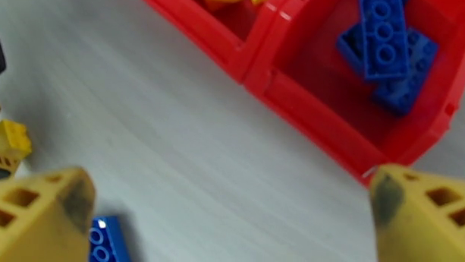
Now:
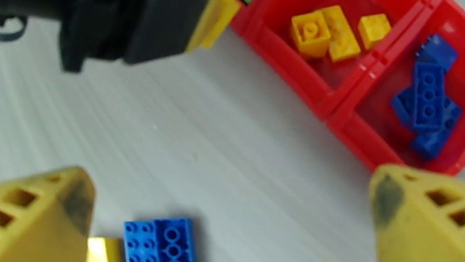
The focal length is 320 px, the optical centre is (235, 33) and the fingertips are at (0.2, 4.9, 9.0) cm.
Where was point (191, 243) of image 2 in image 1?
[116, 245]
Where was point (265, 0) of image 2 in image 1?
out of view
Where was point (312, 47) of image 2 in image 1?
out of view
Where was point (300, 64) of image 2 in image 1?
[199, 16]
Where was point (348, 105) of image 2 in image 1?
[263, 60]
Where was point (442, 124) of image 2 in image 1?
[410, 69]
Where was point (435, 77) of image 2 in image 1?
[389, 7]
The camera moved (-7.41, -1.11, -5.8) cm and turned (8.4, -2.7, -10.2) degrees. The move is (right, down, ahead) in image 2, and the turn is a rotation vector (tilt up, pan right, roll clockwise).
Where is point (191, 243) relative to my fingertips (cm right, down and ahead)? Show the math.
Same point in image 1: (116, 245)
Lens distortion: too large to triangulate
Depth ≈ 22.7 cm
Right of the camera ≈ -3.8 cm
Down from the camera ≈ 18.1 cm
From the fingertips = (right, down, depth) - fingertips = (-3.8, 18.1, 22.7) - (0.2, 4.9, 9.0) = (-4.0, 13.2, 13.7) cm
Between the fingers? no
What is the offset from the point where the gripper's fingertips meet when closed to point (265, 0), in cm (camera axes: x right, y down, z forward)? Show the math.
Same point in image 1: out of view, so can't triangulate
Depth ≈ 30.3 cm
Right of the camera = (x - centre x) * depth / focal length = (265 - 235) * 30.3 / 320 = 2.8 cm
Down from the camera = (y - centre y) * depth / focal length = (0 - 33) * 30.3 / 320 = -3.1 cm
From the fingertips = (right, down, depth) - fingertips = (2.8, -3.1, 30.3) - (0.2, 4.9, 9.0) = (2.6, -8.0, 21.3) cm
Between the fingers? no
